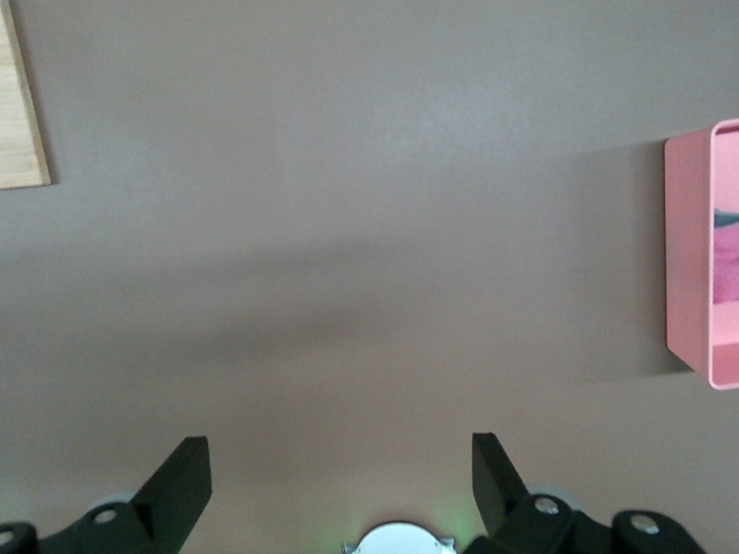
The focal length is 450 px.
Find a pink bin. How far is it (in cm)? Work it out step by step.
Position in the image: (701, 158)
Opposite edges: (702, 130), (702, 374)
Apparent size = 374 - 130 = 244 px
Actual size ~ 30.1 cm
Depth = focal length * actual size / apparent size = 450 * 30.1 / 244 = 55.5 cm
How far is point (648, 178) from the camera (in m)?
0.59
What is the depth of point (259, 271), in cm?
64.1
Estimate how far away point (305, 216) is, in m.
0.62
